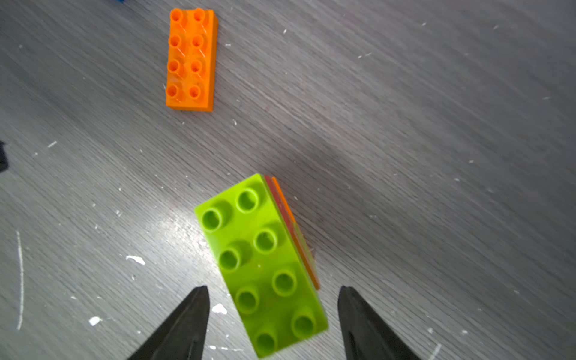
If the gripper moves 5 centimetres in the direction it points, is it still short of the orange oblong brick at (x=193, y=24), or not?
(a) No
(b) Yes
b
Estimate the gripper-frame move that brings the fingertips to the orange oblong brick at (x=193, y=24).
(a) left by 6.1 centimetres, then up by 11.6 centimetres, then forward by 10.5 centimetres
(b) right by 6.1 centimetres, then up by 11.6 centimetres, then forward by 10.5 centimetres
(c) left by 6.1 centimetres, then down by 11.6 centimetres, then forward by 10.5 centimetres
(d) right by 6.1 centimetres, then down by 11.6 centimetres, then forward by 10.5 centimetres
a
